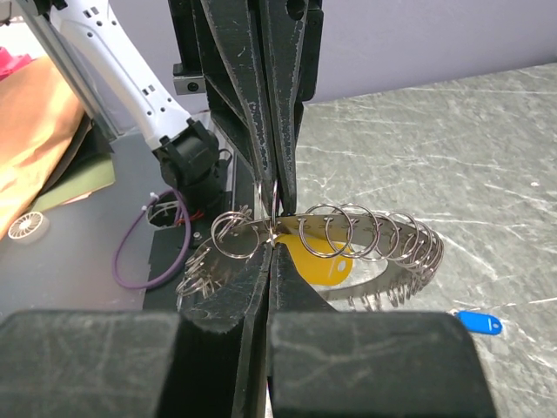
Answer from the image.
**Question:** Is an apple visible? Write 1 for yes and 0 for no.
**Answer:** 0

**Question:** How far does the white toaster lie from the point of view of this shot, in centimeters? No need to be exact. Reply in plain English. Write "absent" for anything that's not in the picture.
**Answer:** absent

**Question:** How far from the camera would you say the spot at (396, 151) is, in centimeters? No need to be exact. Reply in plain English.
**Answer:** Roughly 61 centimetres.

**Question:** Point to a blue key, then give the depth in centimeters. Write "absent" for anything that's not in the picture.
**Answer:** (477, 322), 39 centimetres

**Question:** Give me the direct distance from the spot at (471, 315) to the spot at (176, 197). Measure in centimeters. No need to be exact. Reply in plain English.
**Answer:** ~48 centimetres

